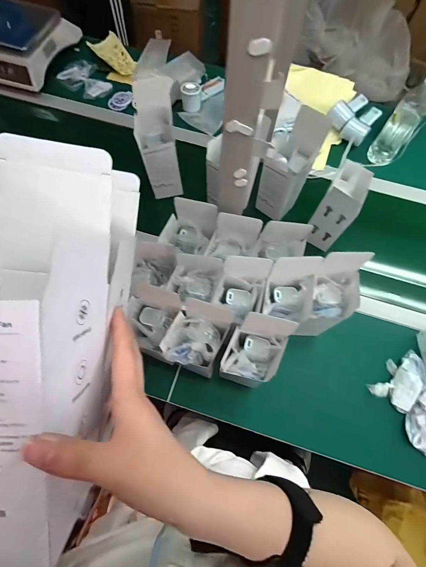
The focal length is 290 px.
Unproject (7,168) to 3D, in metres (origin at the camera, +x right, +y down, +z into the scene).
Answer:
(-0.128, -0.072, 0.178)

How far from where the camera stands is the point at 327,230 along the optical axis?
2.049 ft

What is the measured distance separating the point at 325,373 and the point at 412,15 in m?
1.800

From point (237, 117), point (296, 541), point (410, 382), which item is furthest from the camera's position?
point (410, 382)

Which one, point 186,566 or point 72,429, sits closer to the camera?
point 72,429

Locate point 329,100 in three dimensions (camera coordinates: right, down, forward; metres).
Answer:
(0.341, -0.537, 0.835)

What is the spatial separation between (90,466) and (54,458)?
1.8cm

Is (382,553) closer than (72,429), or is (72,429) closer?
(72,429)

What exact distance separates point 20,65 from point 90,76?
0.178 m

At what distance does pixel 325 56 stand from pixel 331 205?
4.535 ft

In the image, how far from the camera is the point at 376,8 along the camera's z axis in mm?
1239

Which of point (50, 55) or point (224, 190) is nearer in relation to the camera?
point (224, 190)

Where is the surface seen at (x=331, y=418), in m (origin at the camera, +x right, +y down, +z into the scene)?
(0.280, 0.319, 0.672)

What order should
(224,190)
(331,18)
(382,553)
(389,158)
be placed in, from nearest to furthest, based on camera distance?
(382,553)
(224,190)
(389,158)
(331,18)

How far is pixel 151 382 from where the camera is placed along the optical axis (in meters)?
0.539

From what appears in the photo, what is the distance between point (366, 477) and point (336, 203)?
103.5 centimetres

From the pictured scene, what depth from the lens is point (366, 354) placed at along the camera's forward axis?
0.657 m

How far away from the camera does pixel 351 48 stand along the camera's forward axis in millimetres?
1313

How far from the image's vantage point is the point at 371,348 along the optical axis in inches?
25.65

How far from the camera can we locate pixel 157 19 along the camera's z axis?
4.422ft

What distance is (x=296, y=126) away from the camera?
54.8 cm

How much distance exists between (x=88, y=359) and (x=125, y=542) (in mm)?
165

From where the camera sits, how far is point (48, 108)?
35.05 inches
